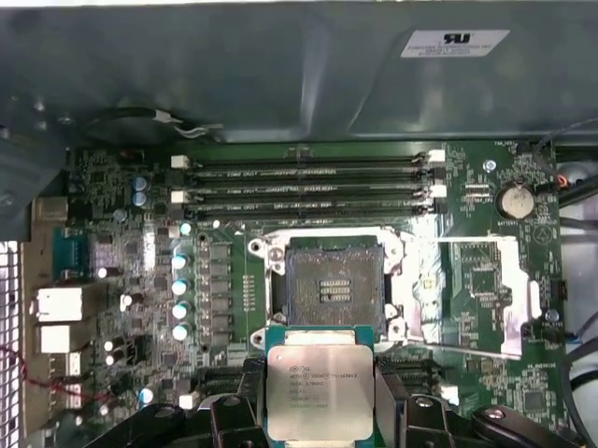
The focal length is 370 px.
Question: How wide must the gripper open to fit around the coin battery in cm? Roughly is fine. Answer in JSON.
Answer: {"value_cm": 2}

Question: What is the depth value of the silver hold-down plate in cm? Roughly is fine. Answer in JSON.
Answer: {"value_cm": 18}

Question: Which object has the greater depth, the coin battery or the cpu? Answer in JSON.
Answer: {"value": "coin battery"}

